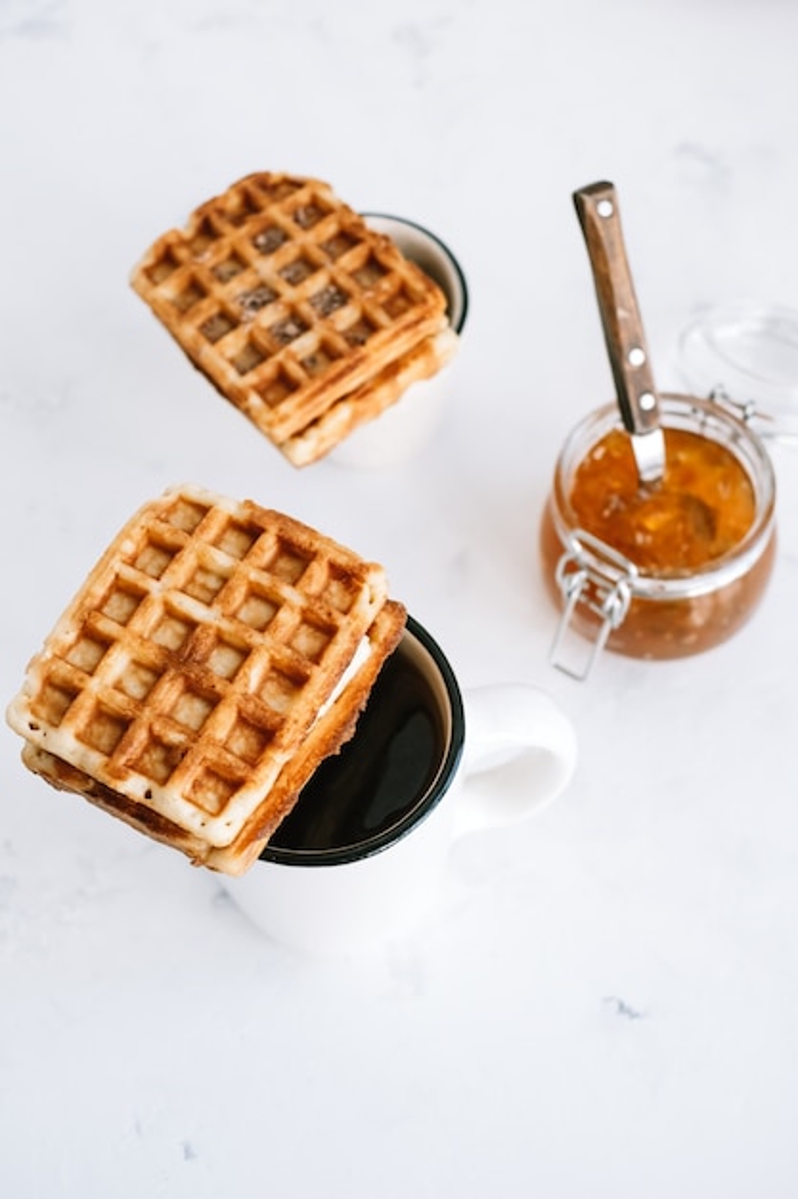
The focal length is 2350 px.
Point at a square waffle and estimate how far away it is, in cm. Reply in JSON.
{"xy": [295, 309], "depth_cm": 86.2}
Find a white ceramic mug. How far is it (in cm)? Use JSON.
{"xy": [420, 824], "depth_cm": 72.3}
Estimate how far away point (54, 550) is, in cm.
89.8
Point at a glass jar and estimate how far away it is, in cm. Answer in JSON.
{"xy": [665, 588], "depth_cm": 81.7}
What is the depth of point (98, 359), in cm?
93.4
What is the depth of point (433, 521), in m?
0.90
